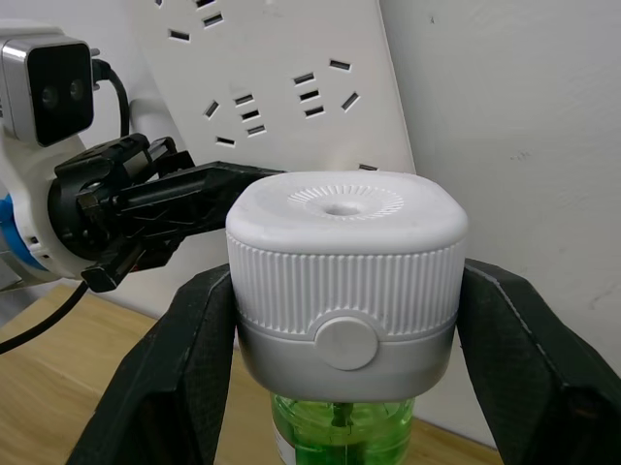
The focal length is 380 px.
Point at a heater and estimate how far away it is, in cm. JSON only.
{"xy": [345, 275], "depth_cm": 7.5}
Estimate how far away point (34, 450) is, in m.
0.36
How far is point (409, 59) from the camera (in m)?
0.16
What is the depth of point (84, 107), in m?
0.17
